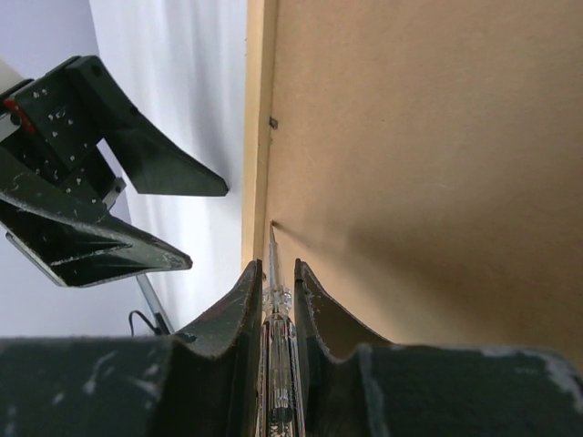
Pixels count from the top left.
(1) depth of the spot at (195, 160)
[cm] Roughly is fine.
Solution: 25
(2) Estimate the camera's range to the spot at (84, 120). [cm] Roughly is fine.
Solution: 24
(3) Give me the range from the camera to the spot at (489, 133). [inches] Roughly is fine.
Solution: 4
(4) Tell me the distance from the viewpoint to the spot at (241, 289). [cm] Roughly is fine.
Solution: 11
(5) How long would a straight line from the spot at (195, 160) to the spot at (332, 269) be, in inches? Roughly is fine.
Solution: 6
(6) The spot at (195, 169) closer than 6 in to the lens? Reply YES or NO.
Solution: NO
